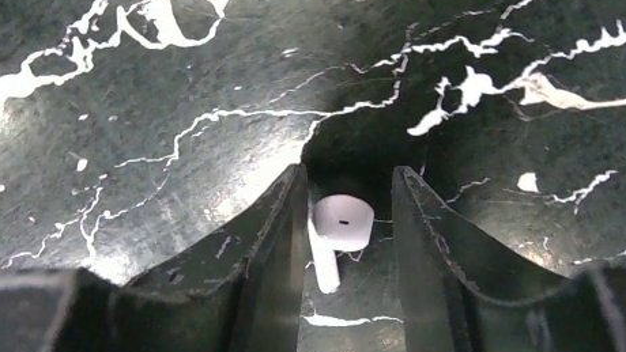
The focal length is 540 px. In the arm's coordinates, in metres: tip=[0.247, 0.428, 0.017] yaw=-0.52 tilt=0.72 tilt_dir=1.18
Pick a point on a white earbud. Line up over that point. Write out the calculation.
White earbud: at (339, 219)
Where the gripper would land: (348, 171)
Gap right in the image ≈ -0.001 m
Gap up in the image ≈ -0.012 m
Image right, in the arm's axes = (cos(yaw), sin(yaw)) = (cos(-0.52), sin(-0.52)) = (0.868, -0.497)
Image up, in the arm's axes = (-sin(yaw), cos(yaw)) = (0.497, 0.868)
Move = gap right · image right + gap up · image up = -0.001 · (0.868, -0.497) + (-0.012) · (0.497, 0.868) = (-0.007, -0.010) m
Goal = tip + move = (0.247, 0.428) + (-0.007, -0.010) = (0.240, 0.418) m
Distance to move = √((-0.007)² + (-0.010)²) = 0.012 m
Lined up already (within 0.02 m)? 0.012 < 0.02, so yes
